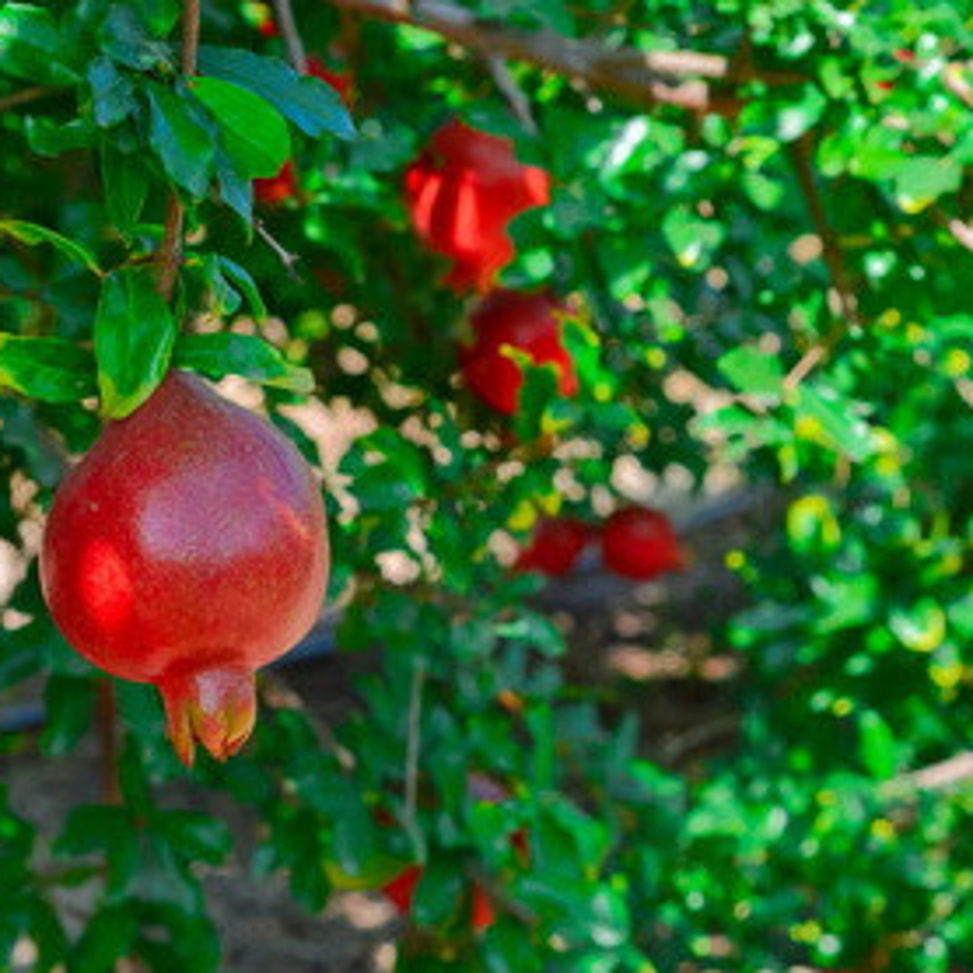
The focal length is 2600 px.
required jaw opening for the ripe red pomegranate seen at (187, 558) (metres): 0.08
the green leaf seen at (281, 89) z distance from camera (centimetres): 77
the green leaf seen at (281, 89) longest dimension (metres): 0.05
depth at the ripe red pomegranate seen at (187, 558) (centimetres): 73
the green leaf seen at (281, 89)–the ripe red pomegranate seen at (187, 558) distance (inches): 6
